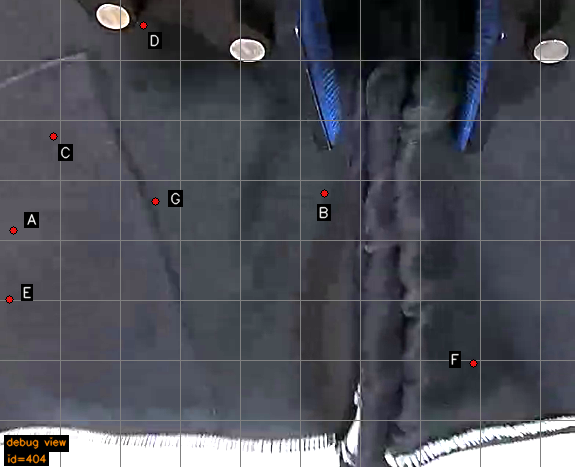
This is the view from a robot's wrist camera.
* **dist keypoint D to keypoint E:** 122 mm.
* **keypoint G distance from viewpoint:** 142 mm.
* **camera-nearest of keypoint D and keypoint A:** Keypoint D.
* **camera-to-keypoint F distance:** 149 mm.
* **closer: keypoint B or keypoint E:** Keypoint B.
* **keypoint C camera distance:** 136 mm.
